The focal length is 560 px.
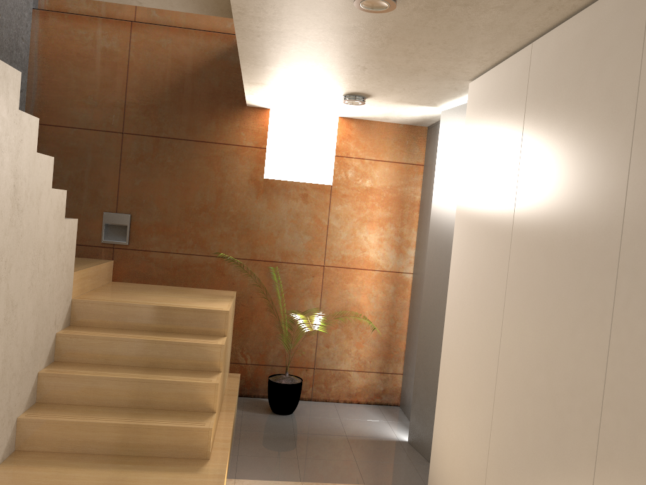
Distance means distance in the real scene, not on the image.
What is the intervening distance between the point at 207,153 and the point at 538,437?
3519 mm

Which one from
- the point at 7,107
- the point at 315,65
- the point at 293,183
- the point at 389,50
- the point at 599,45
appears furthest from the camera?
the point at 293,183

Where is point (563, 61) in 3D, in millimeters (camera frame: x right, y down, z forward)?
(979, -735, 2276)

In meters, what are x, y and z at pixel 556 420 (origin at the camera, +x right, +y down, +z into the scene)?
(0.87, 0.66, 2.09)

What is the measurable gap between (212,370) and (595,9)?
9.44 ft

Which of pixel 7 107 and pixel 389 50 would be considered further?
pixel 389 50

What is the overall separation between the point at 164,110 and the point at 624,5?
3705mm

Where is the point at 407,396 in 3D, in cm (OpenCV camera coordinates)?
(73, 133, 485)

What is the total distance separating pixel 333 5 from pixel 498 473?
2.19 m

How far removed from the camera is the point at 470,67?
3.09 metres

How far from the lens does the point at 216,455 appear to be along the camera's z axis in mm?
3219

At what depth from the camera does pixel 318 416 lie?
462 cm

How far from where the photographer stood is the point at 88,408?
10.7 feet

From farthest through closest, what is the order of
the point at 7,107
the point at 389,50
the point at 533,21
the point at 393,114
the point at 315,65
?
the point at 393,114, the point at 315,65, the point at 389,50, the point at 7,107, the point at 533,21

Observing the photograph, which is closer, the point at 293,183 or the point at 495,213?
the point at 495,213

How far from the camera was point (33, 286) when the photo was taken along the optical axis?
3097mm

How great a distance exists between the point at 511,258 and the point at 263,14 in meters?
1.61

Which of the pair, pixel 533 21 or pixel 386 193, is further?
pixel 386 193

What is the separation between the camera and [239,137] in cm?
481

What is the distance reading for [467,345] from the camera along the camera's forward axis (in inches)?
119

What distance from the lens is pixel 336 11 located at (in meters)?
2.46

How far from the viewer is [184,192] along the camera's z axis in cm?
478

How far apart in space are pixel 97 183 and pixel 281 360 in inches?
85.9
